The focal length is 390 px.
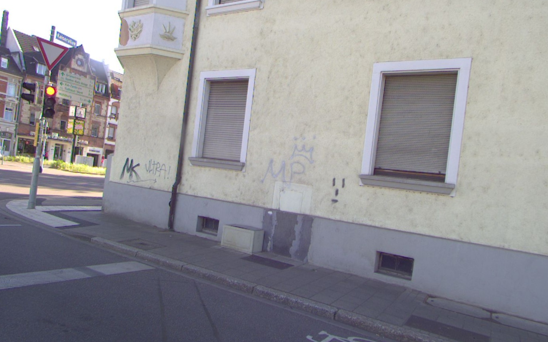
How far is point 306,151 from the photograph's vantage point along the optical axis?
7.44 meters

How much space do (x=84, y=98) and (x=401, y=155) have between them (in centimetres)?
879

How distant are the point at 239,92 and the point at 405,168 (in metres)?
3.90

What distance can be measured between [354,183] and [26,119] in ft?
200

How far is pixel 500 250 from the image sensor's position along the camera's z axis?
5.70 metres

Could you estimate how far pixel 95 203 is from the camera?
495 inches

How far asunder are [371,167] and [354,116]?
0.94 meters

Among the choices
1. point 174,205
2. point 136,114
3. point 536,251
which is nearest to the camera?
point 536,251

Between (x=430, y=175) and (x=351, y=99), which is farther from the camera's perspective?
(x=351, y=99)

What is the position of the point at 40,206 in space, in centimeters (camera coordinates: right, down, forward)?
(-655, 95, 1079)

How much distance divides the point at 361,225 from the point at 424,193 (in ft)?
3.82

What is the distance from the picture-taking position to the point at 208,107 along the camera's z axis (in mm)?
8964

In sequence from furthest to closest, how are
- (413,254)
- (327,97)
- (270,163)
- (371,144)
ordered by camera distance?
(270,163) → (327,97) → (371,144) → (413,254)

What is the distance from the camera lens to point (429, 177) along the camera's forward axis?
21.2 feet

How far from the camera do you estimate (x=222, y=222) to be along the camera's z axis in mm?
8219

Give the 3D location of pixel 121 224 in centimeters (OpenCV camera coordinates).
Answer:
(-358, 122, 906)

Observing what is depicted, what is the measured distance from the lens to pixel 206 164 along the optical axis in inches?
338

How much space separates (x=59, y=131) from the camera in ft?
190

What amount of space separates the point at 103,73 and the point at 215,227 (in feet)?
225

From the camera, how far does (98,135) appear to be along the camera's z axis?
6509 cm

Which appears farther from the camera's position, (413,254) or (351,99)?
(351,99)

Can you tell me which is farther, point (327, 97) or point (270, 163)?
point (270, 163)

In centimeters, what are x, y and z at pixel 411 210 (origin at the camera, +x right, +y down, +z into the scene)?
(225, 63, 643)
